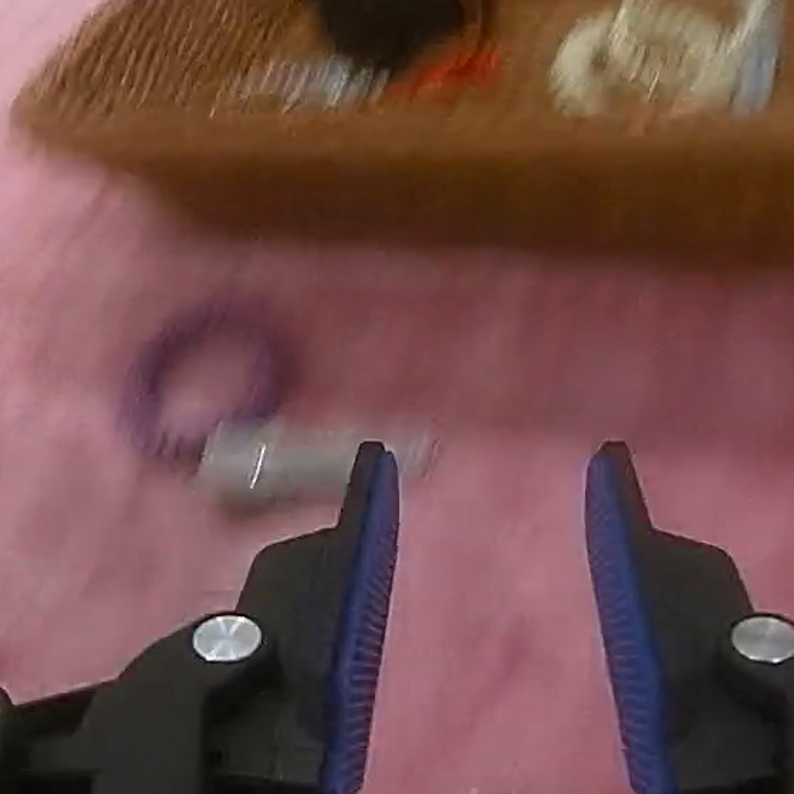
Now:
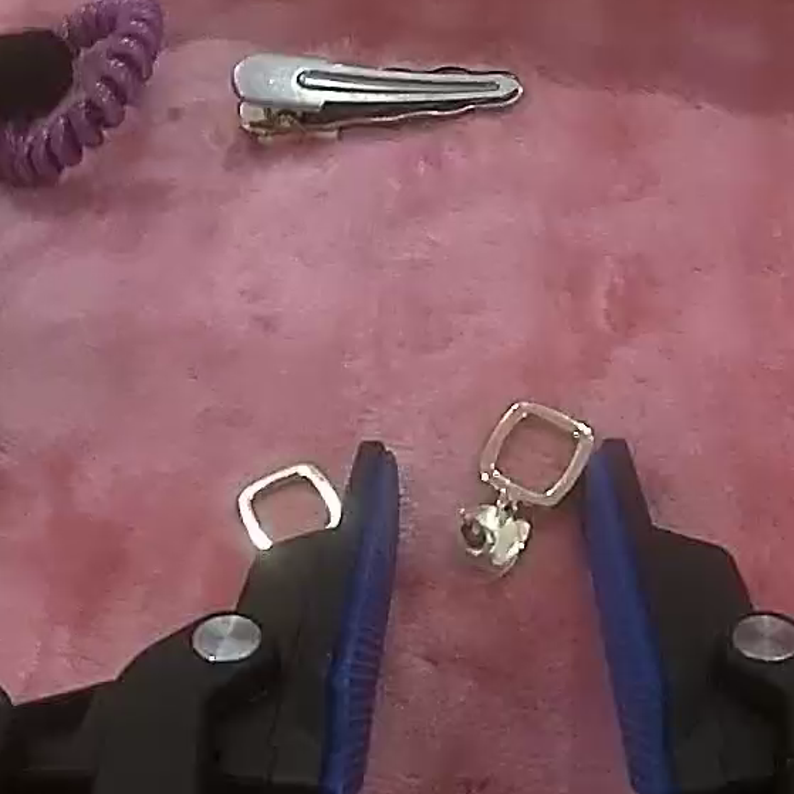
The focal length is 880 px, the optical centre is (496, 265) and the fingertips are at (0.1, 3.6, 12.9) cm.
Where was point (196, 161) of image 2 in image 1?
[184, 511]
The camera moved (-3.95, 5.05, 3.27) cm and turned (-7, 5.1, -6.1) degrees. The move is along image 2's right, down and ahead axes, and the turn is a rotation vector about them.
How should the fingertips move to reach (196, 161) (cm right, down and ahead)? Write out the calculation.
In image 1: (184, 511)
Lens distortion: too large to triangulate
Estimated depth ~ 16.5 cm
Right of the camera ~ -5.9 cm
Down from the camera ~ -2.1 cm
Offset = (right, down, depth) - fingertips = (-5.9, -2.1, 16.5) - (0.1, 3.6, 12.9) = (-6.0, -5.7, 3.6) cm
Would the fingertips close on that exact spot? no
